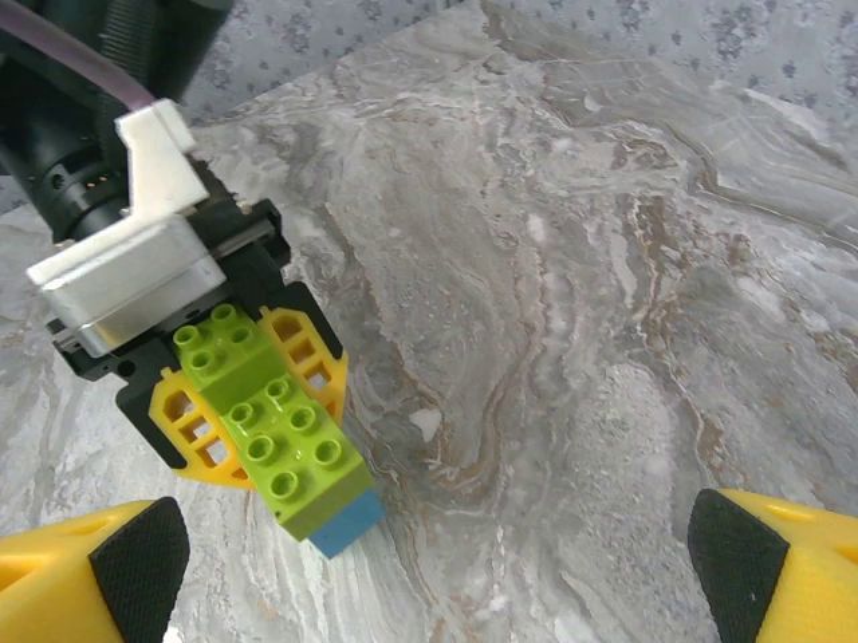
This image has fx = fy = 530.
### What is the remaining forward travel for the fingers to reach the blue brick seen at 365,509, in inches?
4

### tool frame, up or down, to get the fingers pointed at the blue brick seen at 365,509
down

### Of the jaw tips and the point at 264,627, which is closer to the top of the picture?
The jaw tips

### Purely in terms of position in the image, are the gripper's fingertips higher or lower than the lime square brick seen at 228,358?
Lower

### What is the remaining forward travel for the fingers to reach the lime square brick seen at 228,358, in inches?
4

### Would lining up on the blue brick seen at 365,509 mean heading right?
Nope

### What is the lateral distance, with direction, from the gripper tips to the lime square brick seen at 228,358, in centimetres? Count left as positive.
+8

